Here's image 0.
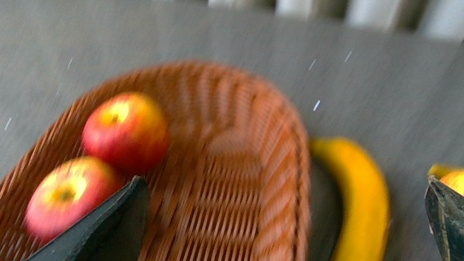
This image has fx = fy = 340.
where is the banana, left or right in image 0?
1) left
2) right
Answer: 2
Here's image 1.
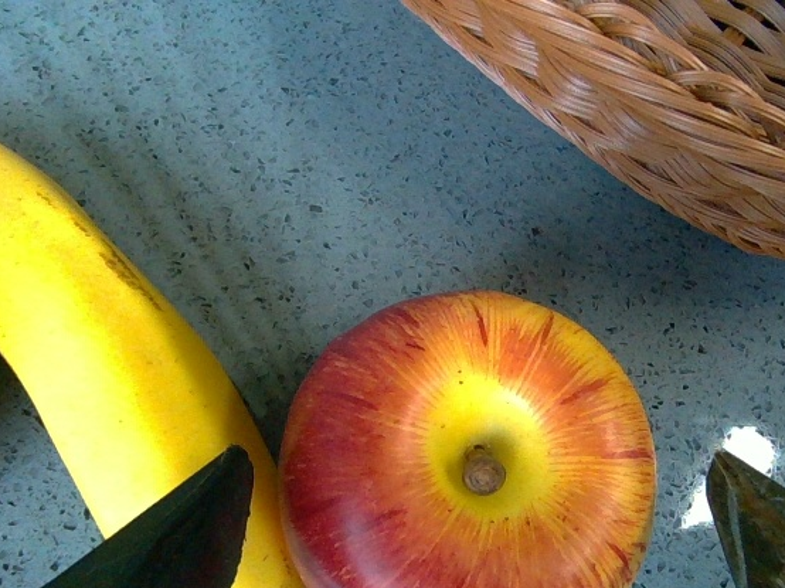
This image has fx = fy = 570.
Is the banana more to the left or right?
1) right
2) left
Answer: 2
